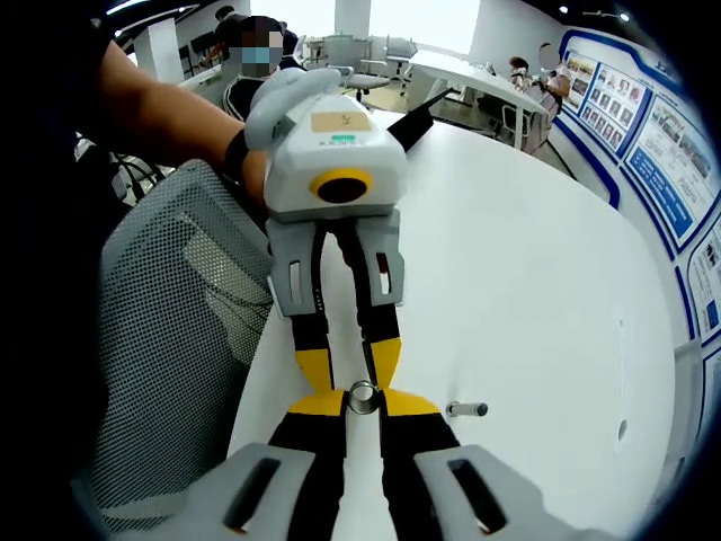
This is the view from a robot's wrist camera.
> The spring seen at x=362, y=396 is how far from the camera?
~0.119m
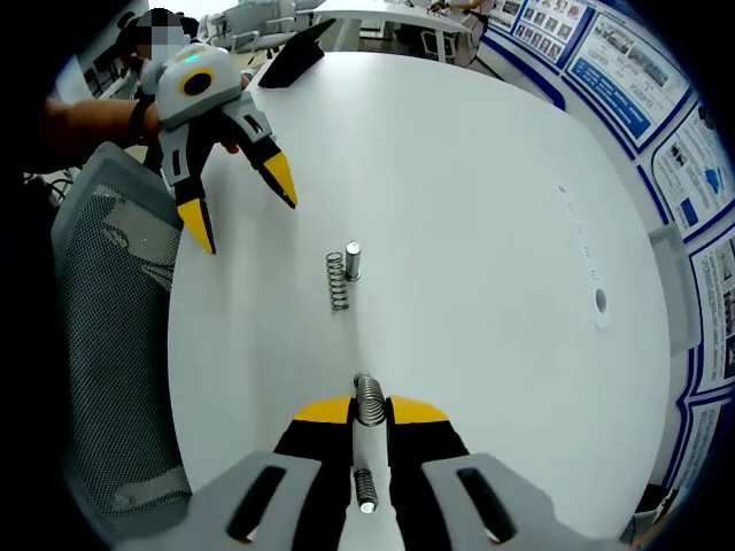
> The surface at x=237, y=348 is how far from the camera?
~0.194m
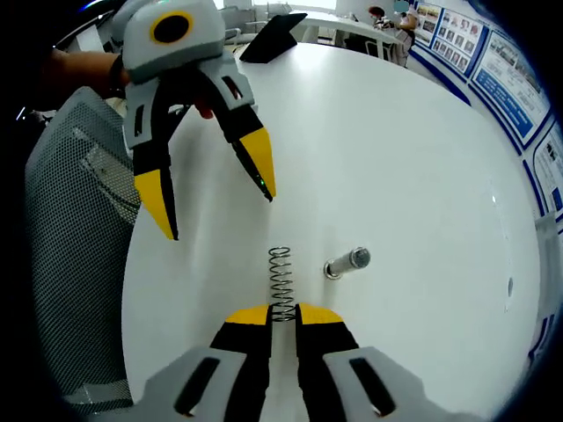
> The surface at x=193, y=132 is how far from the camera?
~0.207m
